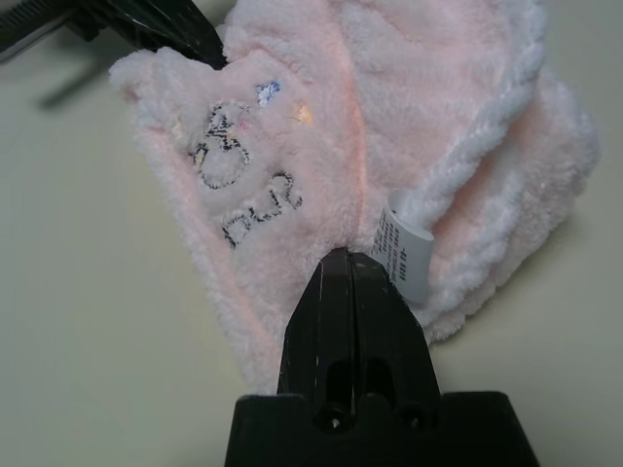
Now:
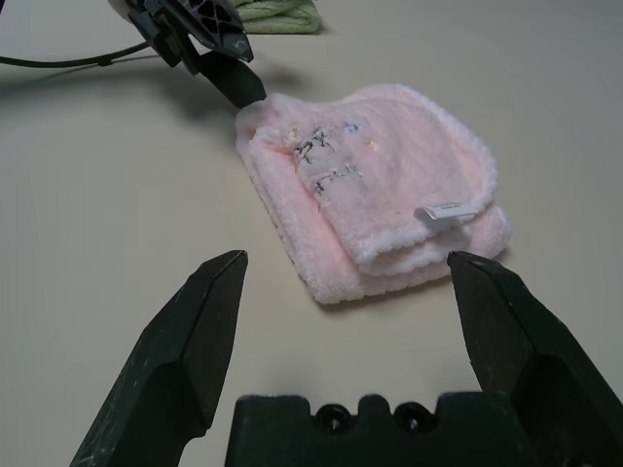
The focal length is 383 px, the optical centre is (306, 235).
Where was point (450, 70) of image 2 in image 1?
out of view
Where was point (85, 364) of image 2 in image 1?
out of view
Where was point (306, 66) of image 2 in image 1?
out of view
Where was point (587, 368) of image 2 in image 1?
on the gripper
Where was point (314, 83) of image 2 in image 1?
out of view
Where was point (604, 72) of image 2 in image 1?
out of view
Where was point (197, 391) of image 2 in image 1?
on the gripper
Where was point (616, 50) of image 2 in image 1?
out of view
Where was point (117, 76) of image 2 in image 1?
out of view
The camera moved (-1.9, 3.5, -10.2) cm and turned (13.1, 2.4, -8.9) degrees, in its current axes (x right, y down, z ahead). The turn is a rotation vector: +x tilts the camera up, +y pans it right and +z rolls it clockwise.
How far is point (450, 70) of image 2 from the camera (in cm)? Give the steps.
Same point in image 1: out of view, so can't triangulate
Depth: about 44.0 cm
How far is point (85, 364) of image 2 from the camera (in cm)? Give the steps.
Same point in image 1: out of view, so can't triangulate
Depth: about 16.2 cm
